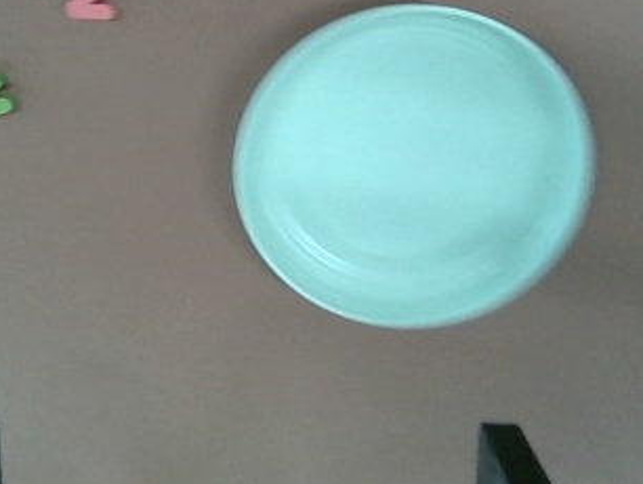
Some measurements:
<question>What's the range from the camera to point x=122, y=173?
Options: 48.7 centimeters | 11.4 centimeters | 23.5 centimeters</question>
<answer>48.7 centimeters</answer>
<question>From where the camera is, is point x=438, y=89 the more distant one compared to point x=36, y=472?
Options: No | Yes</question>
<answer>No</answer>
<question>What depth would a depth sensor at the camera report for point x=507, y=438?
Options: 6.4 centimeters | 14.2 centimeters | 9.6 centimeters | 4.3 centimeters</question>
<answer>14.2 centimeters</answer>
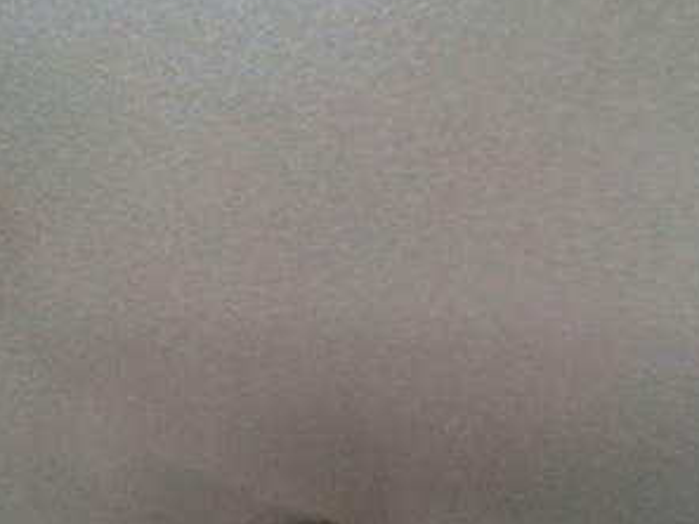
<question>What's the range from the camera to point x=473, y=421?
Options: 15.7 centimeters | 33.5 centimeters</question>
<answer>15.7 centimeters</answer>
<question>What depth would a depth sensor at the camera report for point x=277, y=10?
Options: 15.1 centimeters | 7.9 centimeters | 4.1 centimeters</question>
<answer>15.1 centimeters</answer>
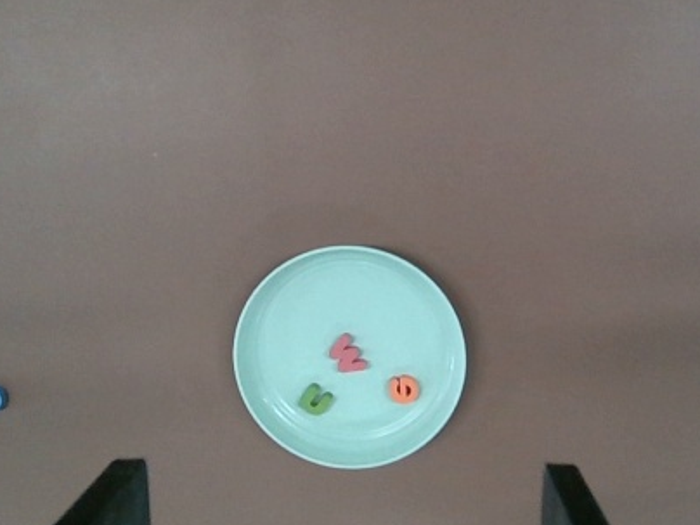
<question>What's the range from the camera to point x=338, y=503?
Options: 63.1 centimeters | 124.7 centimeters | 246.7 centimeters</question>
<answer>63.1 centimeters</answer>
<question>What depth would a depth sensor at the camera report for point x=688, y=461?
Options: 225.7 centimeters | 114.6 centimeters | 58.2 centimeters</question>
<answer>58.2 centimeters</answer>
